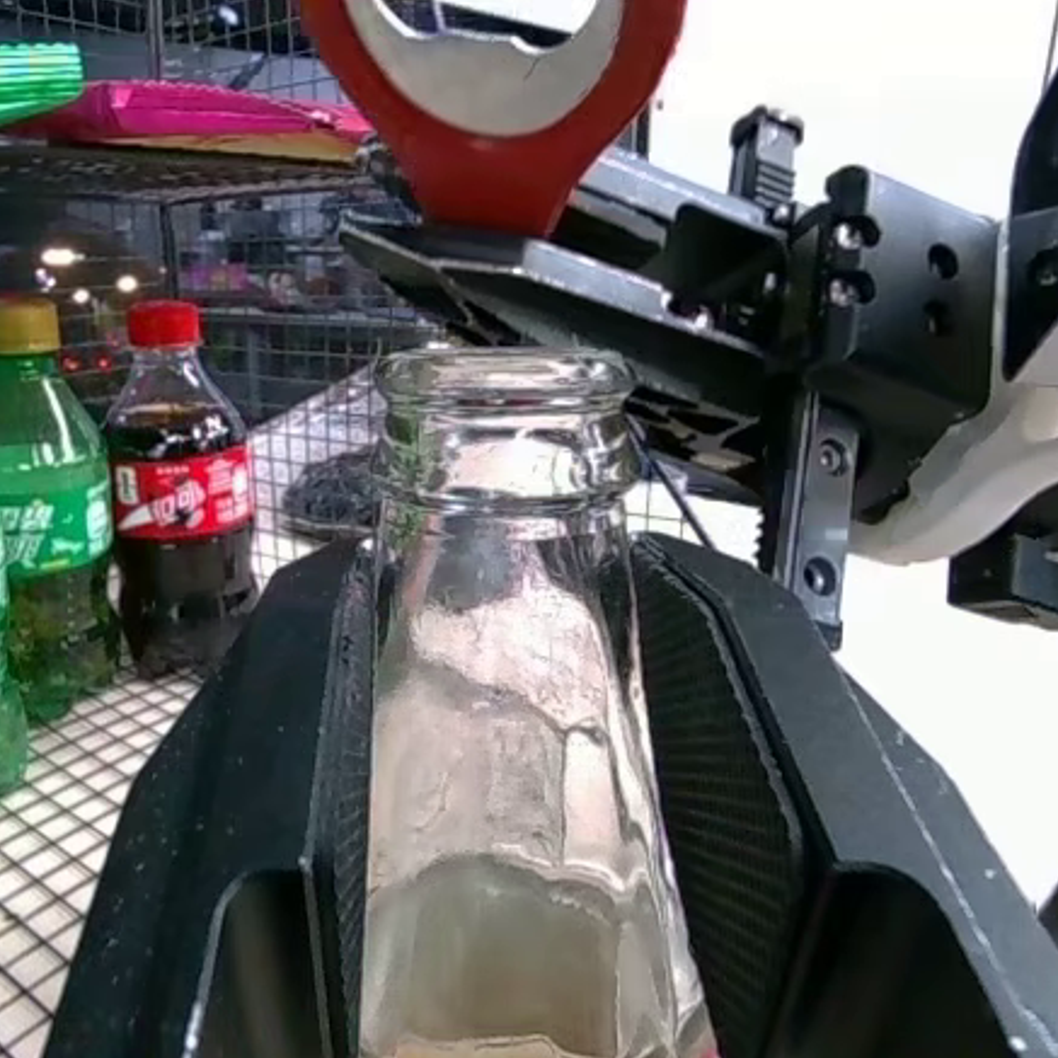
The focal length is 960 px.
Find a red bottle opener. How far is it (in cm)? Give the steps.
Position in the image: (495, 124)
Edge pixels: (337, 77), (659, 77)
Span in pixels = 659 - 337 = 322 px
Real span ~ 3.7 cm
Distance = focal length * real span / span in pixels = 960 * 3.7 / 322 = 11.0 cm
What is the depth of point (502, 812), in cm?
10.4
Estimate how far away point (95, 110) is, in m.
0.20
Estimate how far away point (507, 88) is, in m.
0.11
